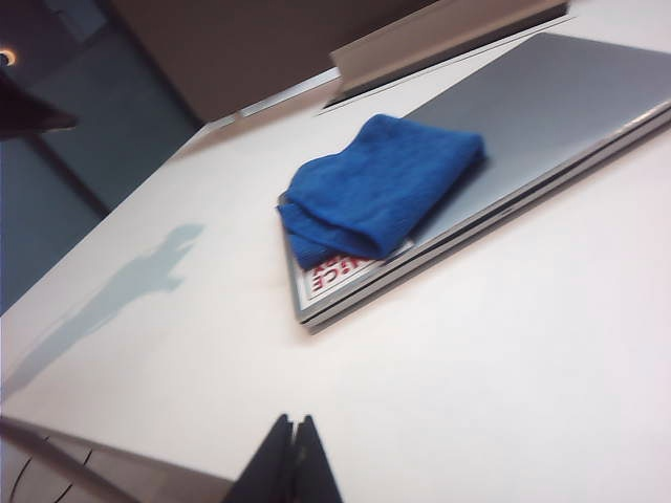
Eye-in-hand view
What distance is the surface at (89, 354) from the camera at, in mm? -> Looks like 512 millimetres.
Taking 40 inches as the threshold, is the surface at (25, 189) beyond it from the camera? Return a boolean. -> True
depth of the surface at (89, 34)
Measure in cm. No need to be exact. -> Somewhere near 298 centimetres.
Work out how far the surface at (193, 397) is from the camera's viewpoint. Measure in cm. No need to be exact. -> About 36 centimetres.
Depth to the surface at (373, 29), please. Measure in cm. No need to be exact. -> That's 78 centimetres.
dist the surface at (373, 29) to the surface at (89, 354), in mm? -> Around 631 millimetres.
